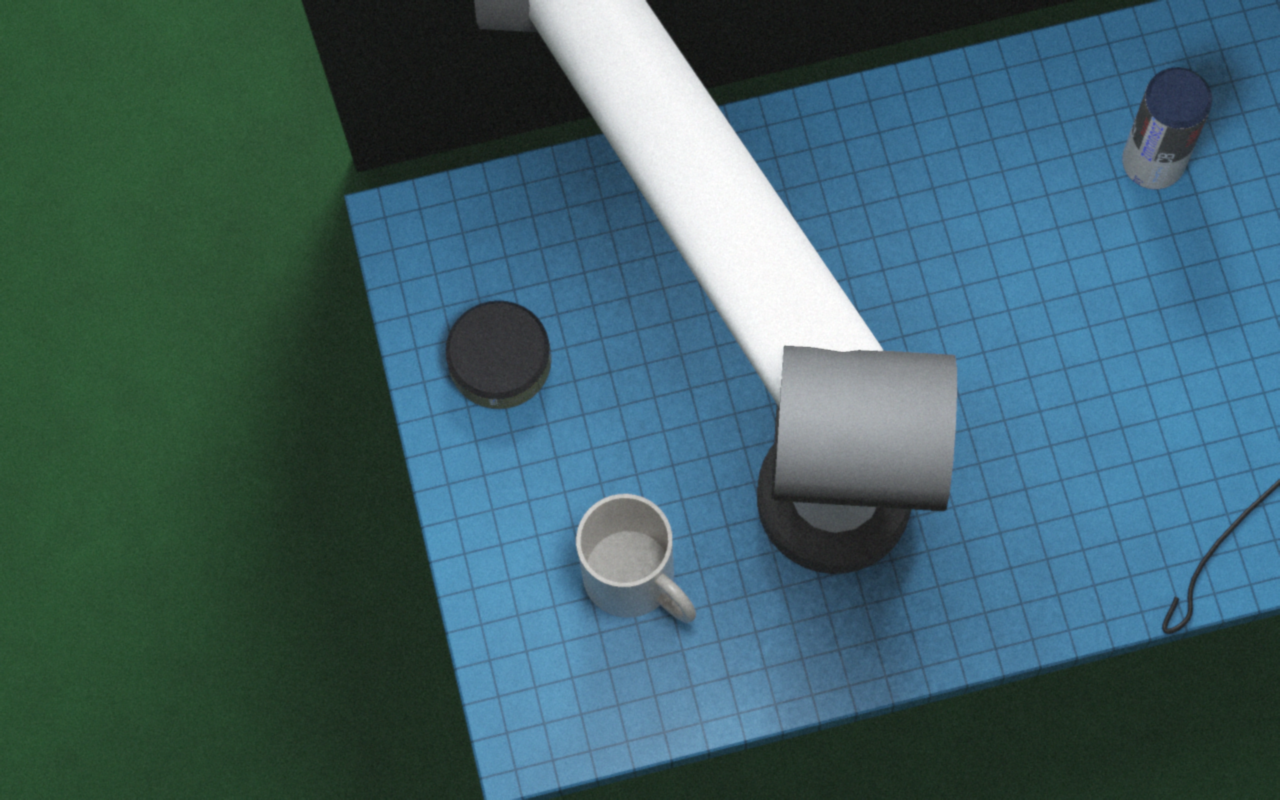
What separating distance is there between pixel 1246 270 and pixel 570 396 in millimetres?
569

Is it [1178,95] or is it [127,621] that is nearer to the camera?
[1178,95]

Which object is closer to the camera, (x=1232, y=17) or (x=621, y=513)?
(x=621, y=513)

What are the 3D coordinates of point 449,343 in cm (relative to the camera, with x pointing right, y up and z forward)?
(-15.5, 4.6, 218.5)

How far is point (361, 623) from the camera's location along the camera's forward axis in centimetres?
290.9

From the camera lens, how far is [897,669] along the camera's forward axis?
2.127m

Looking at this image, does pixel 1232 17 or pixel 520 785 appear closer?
pixel 520 785

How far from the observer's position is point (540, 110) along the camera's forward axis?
303.7 cm

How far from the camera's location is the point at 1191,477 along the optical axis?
217.0 centimetres

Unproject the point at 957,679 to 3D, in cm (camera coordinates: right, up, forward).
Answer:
(25.1, -22.1, 212.4)

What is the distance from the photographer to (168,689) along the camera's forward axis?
2.892 m

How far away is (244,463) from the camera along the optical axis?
296.8cm

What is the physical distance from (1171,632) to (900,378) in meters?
0.640

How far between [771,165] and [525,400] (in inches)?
11.51

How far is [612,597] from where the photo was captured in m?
2.088

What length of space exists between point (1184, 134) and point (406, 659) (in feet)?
3.720

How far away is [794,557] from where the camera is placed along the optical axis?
2.138 m
